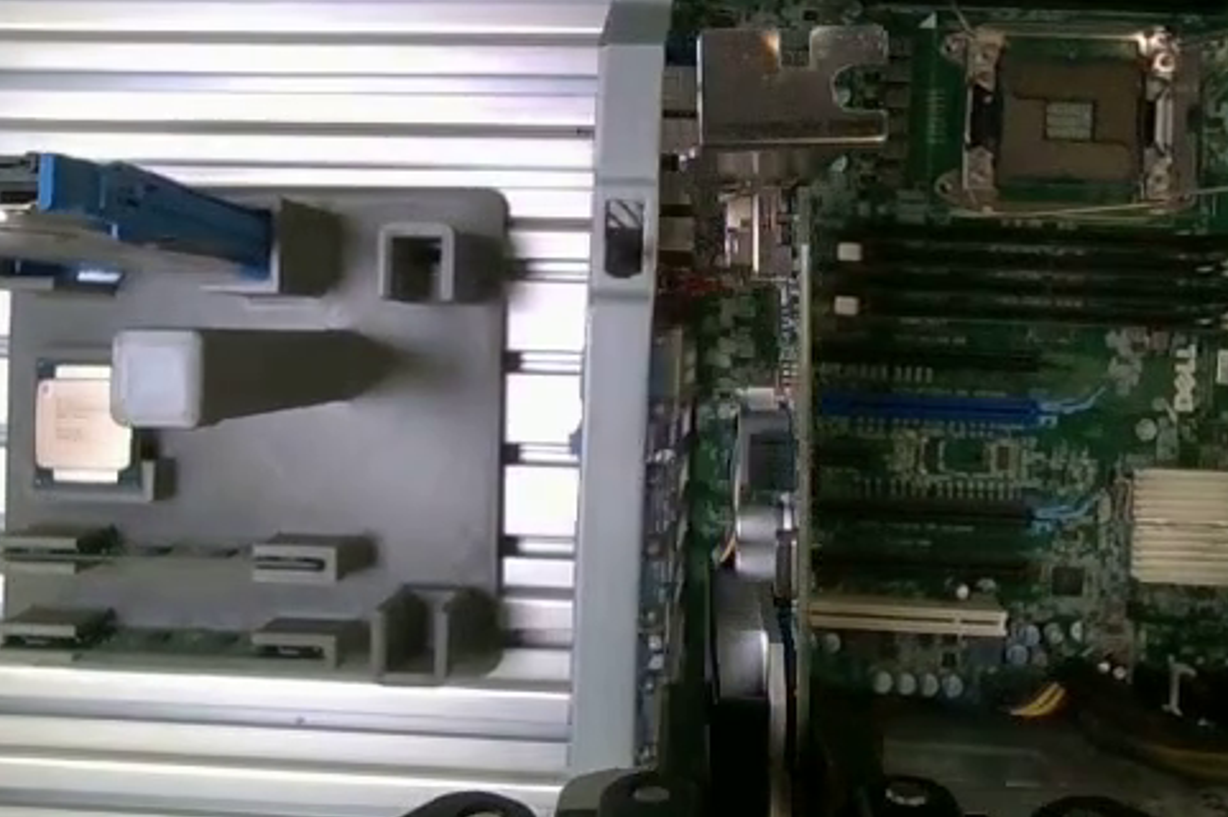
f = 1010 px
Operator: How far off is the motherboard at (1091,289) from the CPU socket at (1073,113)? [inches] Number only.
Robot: 2.8
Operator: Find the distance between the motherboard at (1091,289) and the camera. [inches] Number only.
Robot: 15.5
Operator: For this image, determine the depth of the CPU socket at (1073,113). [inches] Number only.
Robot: 15.6
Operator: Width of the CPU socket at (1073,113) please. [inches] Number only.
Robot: 3.4
